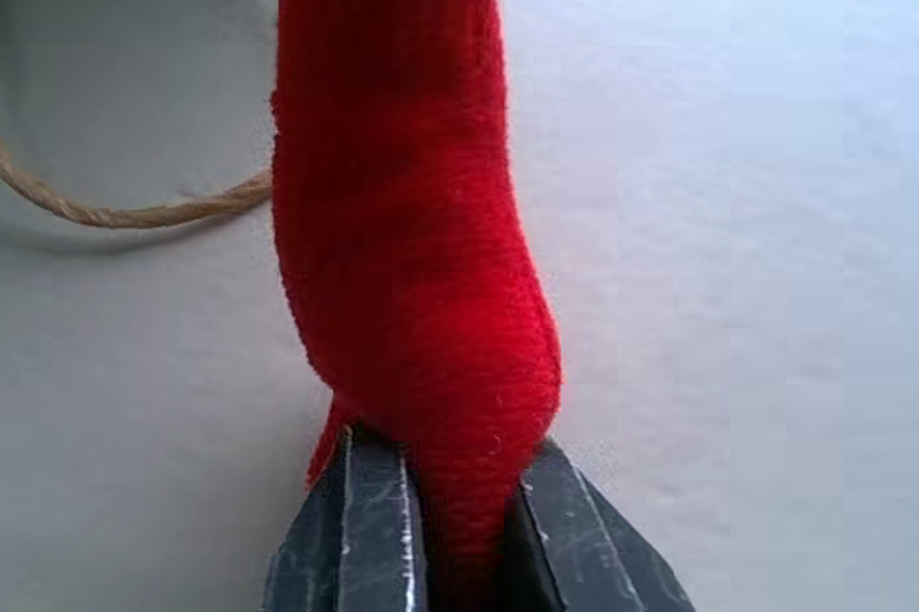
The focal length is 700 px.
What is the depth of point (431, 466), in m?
0.073
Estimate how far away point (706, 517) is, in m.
0.113
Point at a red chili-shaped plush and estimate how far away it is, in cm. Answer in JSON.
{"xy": [424, 321], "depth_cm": 7.6}
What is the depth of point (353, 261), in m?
0.080
